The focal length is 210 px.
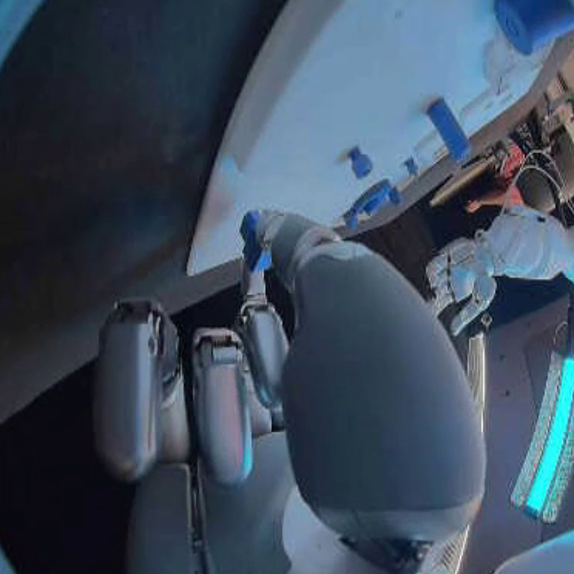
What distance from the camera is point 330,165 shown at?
13.0 centimetres

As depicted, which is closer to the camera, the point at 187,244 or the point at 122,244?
the point at 122,244

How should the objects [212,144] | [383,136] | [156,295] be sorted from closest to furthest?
1. [212,144]
2. [383,136]
3. [156,295]

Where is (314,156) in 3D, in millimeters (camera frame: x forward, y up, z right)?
(110, 59, 14)

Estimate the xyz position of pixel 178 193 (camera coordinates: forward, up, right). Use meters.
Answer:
(0.102, 0.041, -0.059)

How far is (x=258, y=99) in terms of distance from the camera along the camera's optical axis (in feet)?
0.23

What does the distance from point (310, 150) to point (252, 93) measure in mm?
43

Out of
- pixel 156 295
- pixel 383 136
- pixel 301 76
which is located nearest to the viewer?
pixel 301 76

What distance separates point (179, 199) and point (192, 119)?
0.140ft

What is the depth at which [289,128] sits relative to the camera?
81mm

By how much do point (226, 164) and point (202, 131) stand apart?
2.1 centimetres

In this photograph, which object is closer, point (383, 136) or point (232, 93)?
point (232, 93)

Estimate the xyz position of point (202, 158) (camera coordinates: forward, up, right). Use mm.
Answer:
(94, 52, -42)

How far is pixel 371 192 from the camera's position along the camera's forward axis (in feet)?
0.80

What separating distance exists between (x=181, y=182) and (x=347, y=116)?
0.09m

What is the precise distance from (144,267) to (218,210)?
6.5 centimetres

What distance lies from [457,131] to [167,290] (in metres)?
0.26

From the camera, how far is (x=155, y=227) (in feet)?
0.36

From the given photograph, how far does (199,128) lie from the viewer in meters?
0.08

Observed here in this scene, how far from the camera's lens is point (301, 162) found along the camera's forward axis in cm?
10.9

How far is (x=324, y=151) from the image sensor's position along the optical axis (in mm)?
111

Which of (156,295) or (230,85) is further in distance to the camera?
(156,295)

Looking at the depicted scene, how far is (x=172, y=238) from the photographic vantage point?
0.428 ft
